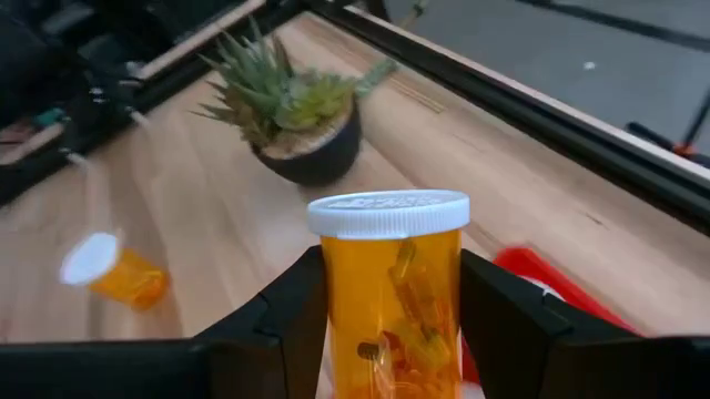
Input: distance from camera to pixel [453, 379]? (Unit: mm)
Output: Roughly 92 mm from the viewpoint.
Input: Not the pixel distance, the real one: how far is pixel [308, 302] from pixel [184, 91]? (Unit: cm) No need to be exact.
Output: Just about 58 cm.
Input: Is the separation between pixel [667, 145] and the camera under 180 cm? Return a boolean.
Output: true
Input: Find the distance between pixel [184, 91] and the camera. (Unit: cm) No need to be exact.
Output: It's about 55 cm away.
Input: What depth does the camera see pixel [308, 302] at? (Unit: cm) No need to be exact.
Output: About 8 cm.
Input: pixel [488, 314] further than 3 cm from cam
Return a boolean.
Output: true
